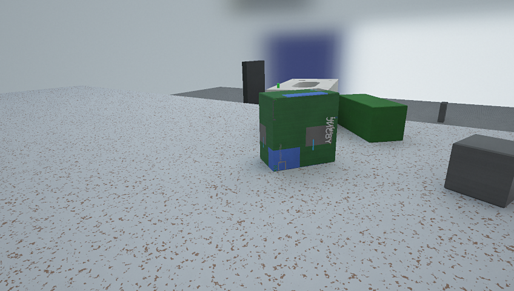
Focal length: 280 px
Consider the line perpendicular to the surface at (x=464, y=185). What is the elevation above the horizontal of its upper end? Approx. 0°.
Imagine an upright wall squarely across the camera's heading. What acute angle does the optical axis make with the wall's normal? Approx. 18°.
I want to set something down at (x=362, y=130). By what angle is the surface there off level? Approx. 90°.
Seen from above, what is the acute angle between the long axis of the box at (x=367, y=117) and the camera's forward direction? Approx. 7°.
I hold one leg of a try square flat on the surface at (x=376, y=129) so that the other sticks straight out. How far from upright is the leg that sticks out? Approx. 90°.
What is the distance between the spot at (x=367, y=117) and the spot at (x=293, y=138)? Approx. 14.6 cm.
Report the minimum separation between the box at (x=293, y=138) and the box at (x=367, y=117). Approx. 8.1 cm.
